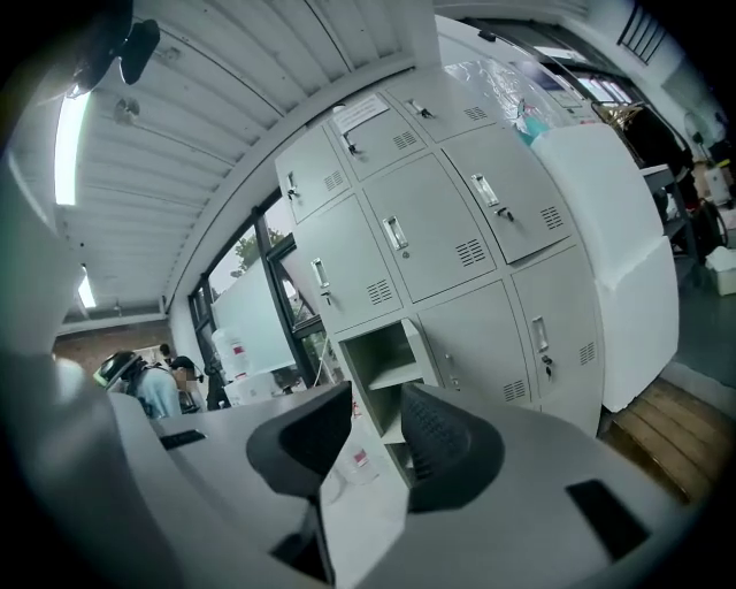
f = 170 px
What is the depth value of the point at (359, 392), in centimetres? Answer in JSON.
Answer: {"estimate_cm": 61}
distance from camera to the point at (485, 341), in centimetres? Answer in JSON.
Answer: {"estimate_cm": 47}
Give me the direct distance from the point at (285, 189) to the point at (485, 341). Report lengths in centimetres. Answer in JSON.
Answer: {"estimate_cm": 102}
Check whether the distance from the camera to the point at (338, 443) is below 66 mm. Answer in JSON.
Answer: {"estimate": false}
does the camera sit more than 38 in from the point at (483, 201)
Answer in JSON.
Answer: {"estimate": false}
